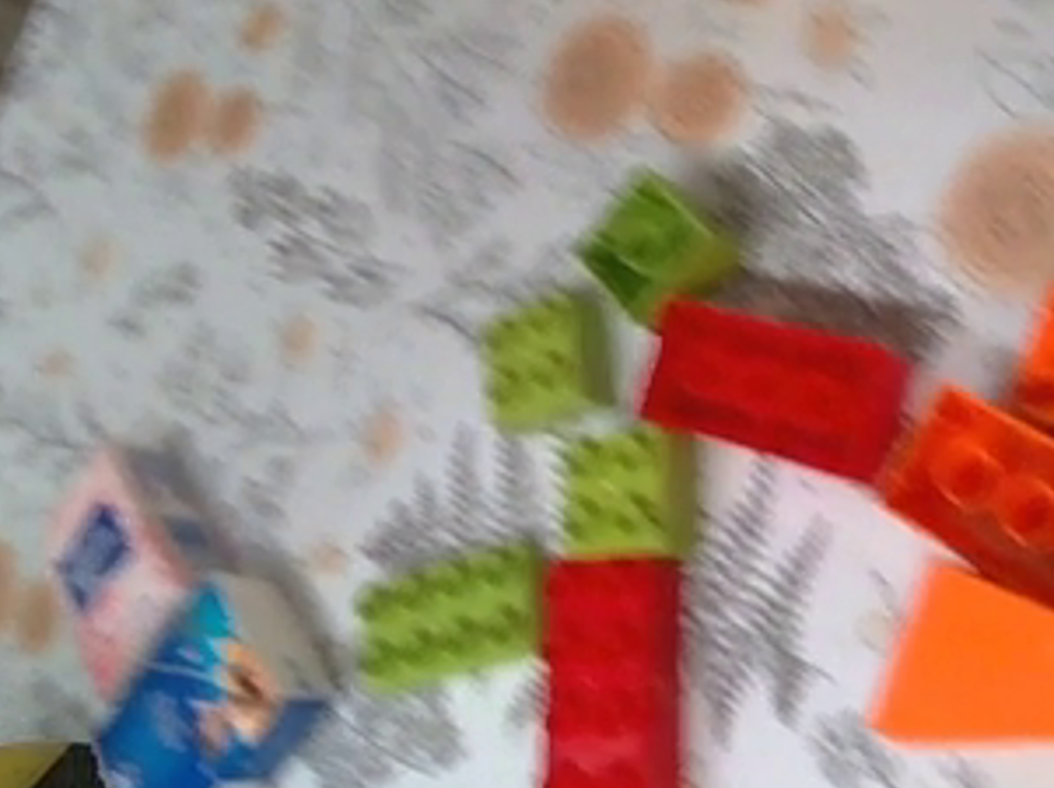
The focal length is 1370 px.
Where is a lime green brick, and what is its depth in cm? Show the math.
Pixel: (548, 365)
Edge pixels: (540, 299), (554, 424)
Apparent span = √((554 − 540)² + (424 − 299)²) = 126 px
True span ≈ 3.5 cm
Depth = focal length × true span ÷ apparent span = 1370 × 3.5 ÷ 126 = 38.1 cm
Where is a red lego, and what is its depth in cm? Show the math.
Pixel: (782, 386)
Edge pixels: (761, 449), (792, 326)
Apparent span = √((792 − 761)² + (449 − 326)²) = 127 px
True span ≈ 3.0 cm
Depth = focal length × true span ÷ apparent span = 1370 × 3.0 ÷ 127 = 32.4 cm
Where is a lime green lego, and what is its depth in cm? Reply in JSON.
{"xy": [656, 253], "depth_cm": 36.0}
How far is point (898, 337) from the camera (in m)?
0.336
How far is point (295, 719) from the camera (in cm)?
40.7
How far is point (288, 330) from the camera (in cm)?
47.4
